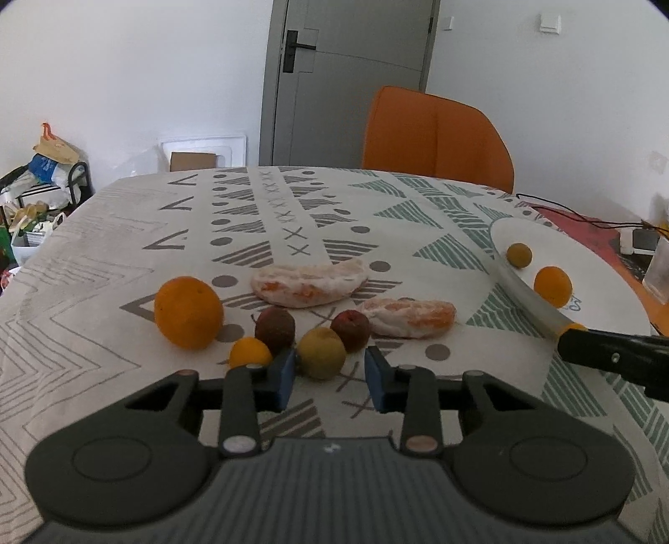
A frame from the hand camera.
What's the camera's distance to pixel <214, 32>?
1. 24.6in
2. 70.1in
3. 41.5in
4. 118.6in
3. 41.5in
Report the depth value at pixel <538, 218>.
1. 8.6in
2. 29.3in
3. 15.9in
3. 15.9in
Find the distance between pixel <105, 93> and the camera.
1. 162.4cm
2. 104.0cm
2. 104.0cm
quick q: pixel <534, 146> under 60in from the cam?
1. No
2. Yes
2. Yes
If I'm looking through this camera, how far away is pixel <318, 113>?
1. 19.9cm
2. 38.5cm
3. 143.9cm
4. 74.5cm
3. 143.9cm
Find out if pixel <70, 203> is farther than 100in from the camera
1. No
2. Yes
1. No
